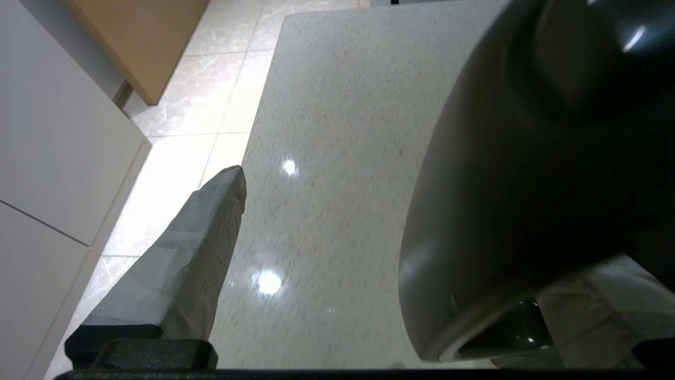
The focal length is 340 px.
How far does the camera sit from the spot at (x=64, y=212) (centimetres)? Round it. Maybe 122 cm.
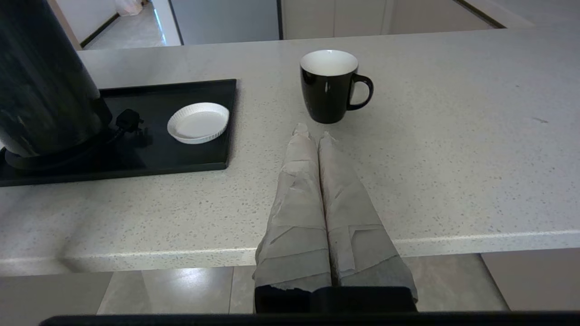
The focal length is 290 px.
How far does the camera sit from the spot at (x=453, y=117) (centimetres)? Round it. Maybe 49 cm.
